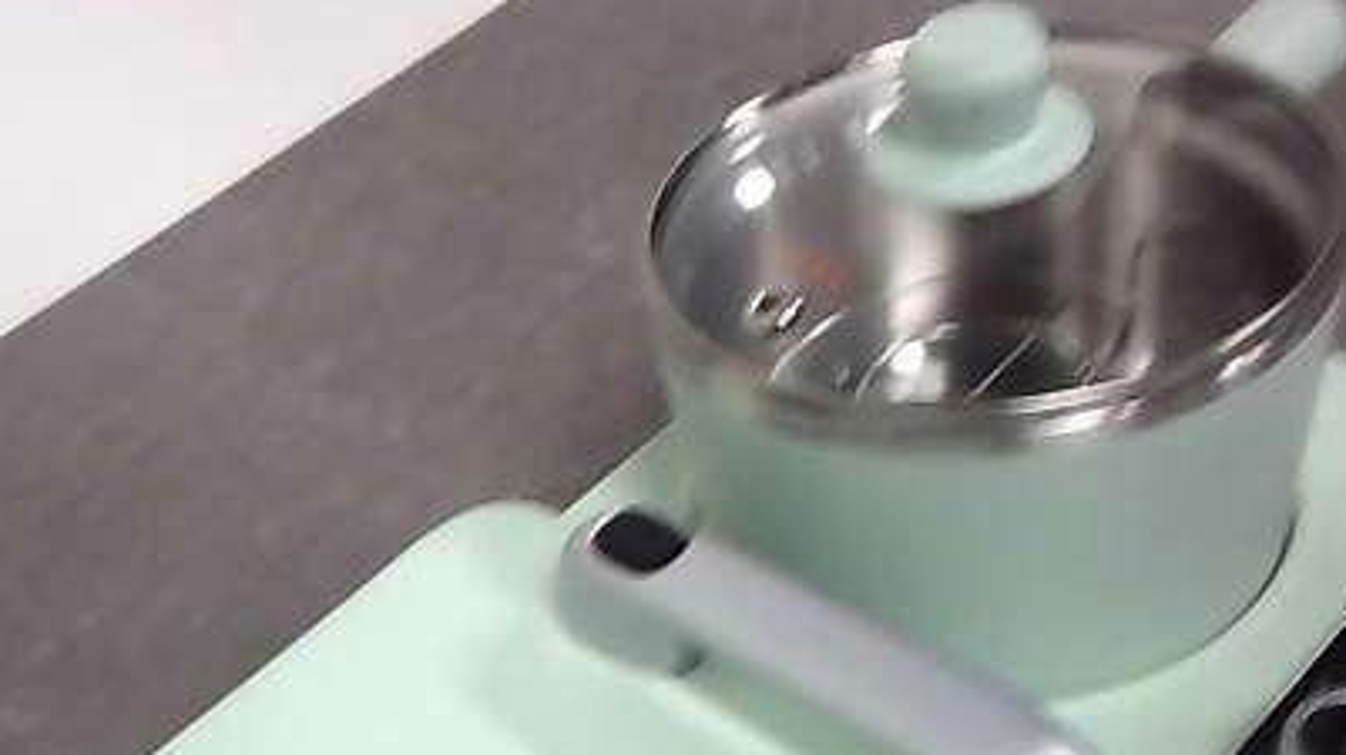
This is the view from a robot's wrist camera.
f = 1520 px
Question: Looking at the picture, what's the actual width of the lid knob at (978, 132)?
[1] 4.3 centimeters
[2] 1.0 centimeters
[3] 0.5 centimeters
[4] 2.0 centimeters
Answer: 1

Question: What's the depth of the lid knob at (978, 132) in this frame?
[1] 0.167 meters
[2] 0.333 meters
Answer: 2

